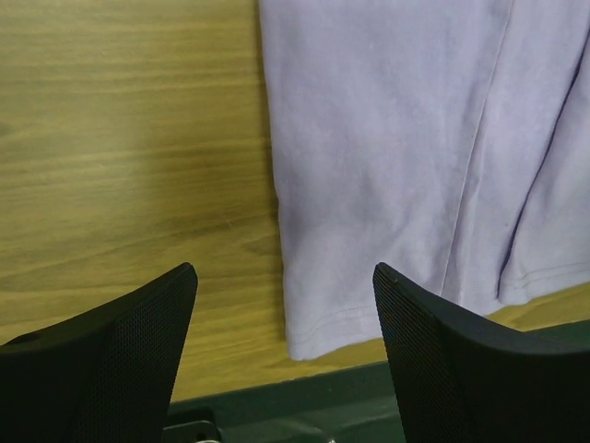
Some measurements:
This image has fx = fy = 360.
Prompt: Is the spot at pixel (159, 349) at a shallower depth than the spot at pixel (23, 260)?
Response: Yep.

Prompt: How far away does the spot at pixel (250, 258) sit from the point where this was shot in inches? Tell me briefly.
Response: About 7.8 inches from the camera.

Prompt: Can you tell how far the spot at pixel (218, 247) is from the camera in inches? Tell me briefly.
Response: Depth: 7.5 inches.

Prompt: Next: the spot at pixel (491, 252) or the spot at pixel (351, 106), which is closer to the camera? Answer in a sentence.
Response: The spot at pixel (351, 106) is nearer.

Prompt: The spot at pixel (70, 59) — depth in inches? Tell me briefly.
Response: About 5.3 inches.

Prompt: How far is the spot at pixel (70, 59) away from the spot at pixel (218, 247) in inches? Tell me briefly.
Response: Around 4.0 inches, point to point.

